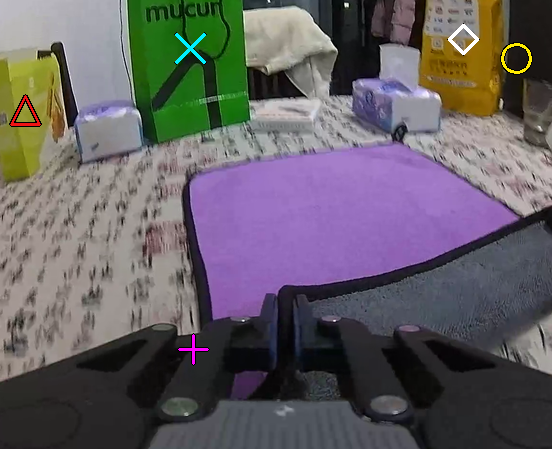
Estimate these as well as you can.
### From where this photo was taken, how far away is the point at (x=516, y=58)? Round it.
60 cm

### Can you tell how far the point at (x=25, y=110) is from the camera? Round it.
41 cm

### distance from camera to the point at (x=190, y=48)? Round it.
48 cm

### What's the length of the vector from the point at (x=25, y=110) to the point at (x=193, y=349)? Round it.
52 cm

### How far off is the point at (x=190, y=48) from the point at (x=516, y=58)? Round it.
69 cm

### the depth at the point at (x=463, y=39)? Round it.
56 cm

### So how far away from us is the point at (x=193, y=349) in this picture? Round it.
8 cm

